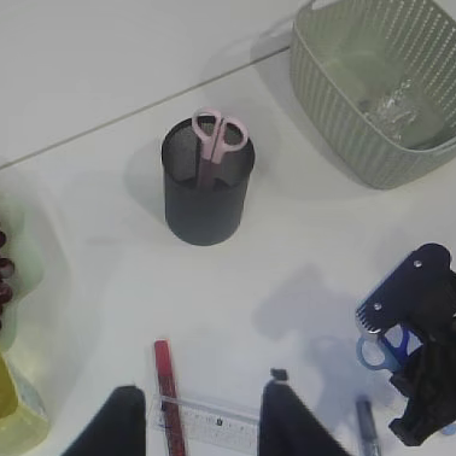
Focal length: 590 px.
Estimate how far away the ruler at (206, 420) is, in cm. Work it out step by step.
Actual span: about 3.1 cm
Edges: (201, 441), (210, 405)
Span in pixels = sqrt((210 - 201)^2 + (441 - 405)^2) = 37 px
Depth = focal length * actual span / span in pixels = 590 * 3.1 / 37 = 49.4 cm
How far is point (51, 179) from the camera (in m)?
0.630
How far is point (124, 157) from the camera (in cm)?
64.4
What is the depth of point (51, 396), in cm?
53.7
